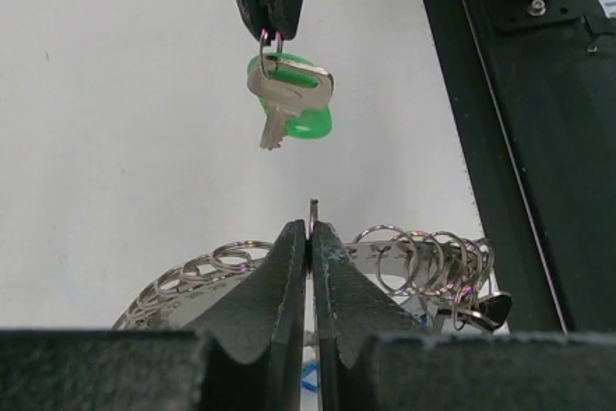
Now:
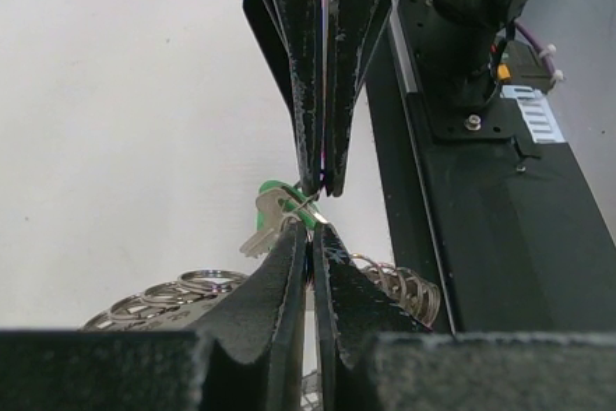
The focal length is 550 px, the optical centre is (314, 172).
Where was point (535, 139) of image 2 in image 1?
[608, 13]
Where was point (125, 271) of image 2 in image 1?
[216, 206]
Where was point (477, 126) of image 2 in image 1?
[541, 11]
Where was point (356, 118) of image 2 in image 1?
[414, 22]
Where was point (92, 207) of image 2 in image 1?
[177, 151]
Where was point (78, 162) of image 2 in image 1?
[158, 112]
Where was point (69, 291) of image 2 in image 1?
[171, 229]
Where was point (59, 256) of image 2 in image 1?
[157, 200]
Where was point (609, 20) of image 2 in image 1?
out of view
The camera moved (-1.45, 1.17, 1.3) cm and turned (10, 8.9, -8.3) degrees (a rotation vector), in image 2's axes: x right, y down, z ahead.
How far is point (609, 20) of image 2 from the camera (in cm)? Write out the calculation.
Match in image 1: out of view, so can't triangulate
Estimated depth ≈ 58.9 cm
